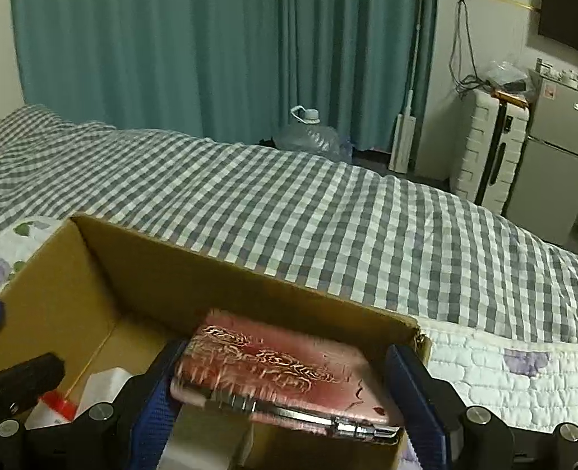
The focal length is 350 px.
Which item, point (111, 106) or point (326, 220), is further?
point (111, 106)

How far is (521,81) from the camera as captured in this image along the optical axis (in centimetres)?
115.2

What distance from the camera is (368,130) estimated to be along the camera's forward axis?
203.6 cm

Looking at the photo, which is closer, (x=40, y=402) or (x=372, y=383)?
(x=372, y=383)

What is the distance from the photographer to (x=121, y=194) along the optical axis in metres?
0.383

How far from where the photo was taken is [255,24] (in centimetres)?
164.2

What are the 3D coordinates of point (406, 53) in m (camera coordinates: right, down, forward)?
(0.663, -1.038, 1.696)

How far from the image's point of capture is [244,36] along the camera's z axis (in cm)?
159.5

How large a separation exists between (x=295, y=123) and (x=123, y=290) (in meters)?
1.361

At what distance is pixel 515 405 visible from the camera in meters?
0.189

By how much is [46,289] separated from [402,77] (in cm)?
202.0

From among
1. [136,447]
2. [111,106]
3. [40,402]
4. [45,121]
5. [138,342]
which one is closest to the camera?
[136,447]

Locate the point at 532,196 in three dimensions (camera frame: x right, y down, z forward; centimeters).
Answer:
(115.9, -19.9, 135.2)

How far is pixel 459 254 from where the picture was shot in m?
0.292

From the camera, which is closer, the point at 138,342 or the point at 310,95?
the point at 138,342

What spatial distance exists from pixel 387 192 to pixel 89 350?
32.3cm

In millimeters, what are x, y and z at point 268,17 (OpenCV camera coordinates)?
(-118, -1281, 1743)

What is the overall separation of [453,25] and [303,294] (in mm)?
1923

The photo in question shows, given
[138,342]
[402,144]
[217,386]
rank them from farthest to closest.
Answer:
[402,144] → [138,342] → [217,386]

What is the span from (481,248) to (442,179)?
5.956ft

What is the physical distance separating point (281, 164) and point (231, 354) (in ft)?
1.096

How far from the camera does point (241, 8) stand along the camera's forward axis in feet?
4.898

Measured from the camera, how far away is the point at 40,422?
0.160 m
